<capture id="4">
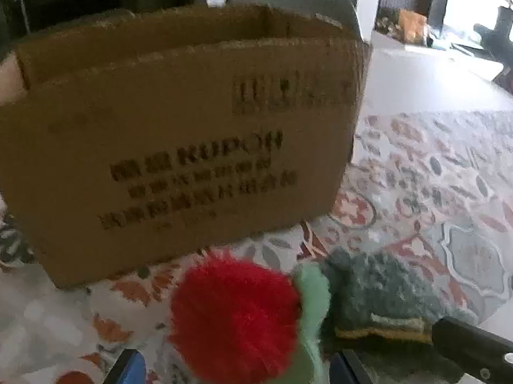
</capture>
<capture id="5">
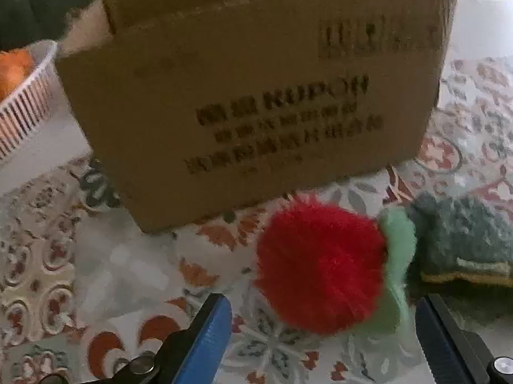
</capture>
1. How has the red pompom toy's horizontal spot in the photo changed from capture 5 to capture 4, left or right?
Left
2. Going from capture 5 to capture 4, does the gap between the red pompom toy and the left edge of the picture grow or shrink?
Shrink
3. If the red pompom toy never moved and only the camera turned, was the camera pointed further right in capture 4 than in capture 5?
Yes
